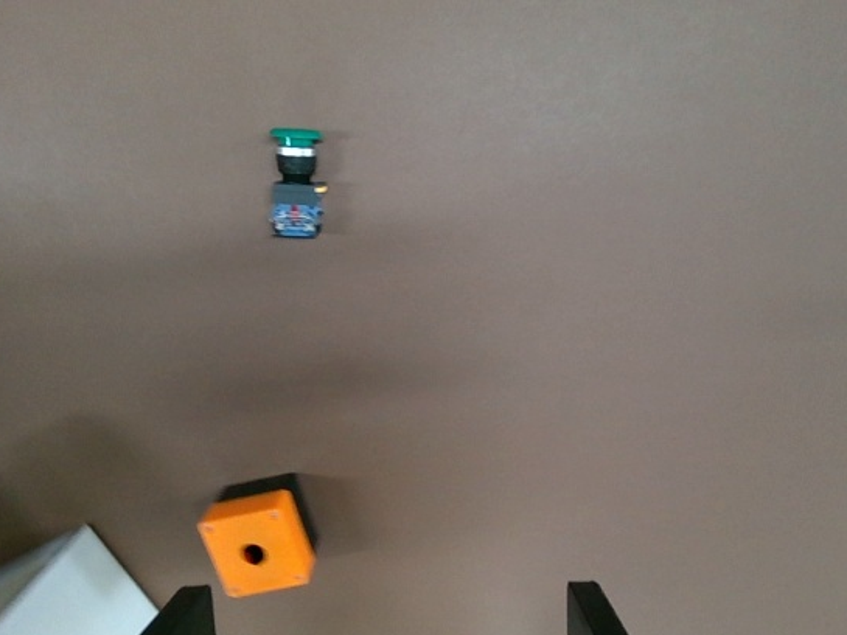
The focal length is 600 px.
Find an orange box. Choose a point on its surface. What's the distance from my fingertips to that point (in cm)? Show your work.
Where the fingertips would meet: pixel (391, 593), depth ≈ 16.4 cm
Orange box: pixel (257, 531), depth ≈ 50.4 cm
Forward = object depth − fingertip depth = 50.4 − 16.4 = 34.0 cm
Right of the fingertips ≈ -13.5 cm
Down from the fingertips ≈ 7.2 cm
Total distance = √(forward² + right² + down²) = √(34.0² + (-13.5)² + 7.2²) = 37.3 cm
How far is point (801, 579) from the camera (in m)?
0.589
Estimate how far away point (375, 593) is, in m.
0.601
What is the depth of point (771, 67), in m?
0.436
